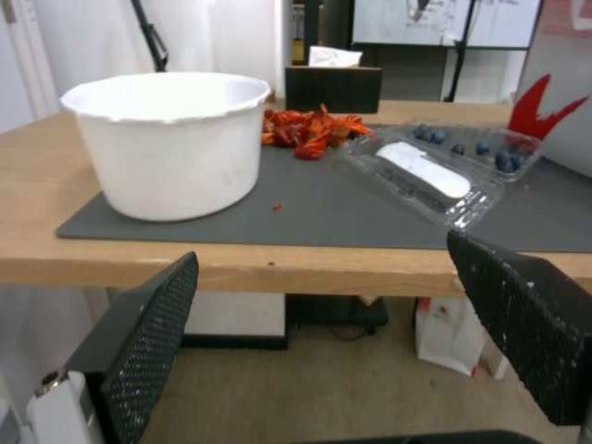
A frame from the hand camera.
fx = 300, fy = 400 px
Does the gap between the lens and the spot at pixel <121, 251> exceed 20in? no
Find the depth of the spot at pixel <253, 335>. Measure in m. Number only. 1.196
